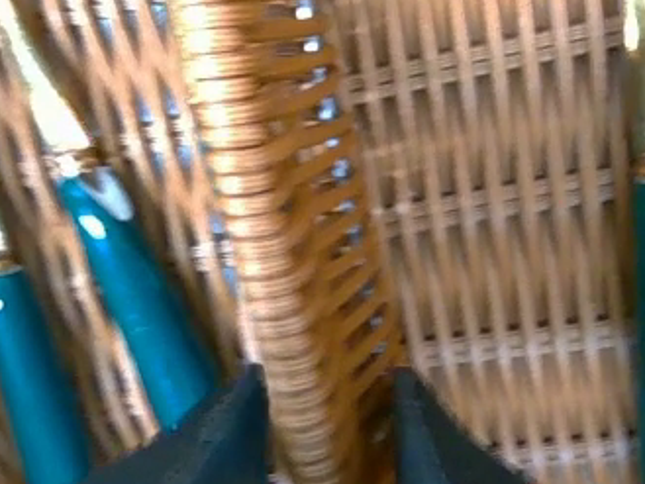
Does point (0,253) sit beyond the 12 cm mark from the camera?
Yes.
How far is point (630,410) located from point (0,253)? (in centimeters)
The segment joining point (630,410) and point (0,253) has a length of 14.6 cm.
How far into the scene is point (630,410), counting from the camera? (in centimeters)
From the lens, point (630,410) is about 17.0 cm away.
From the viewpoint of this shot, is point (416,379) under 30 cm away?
Yes.
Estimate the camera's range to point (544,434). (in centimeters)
Seen from the camera, point (544,434) lies at a depth of 17.6 cm.
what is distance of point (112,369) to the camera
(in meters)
The estimated depth of point (112,369) from the camera is 0.185 m.
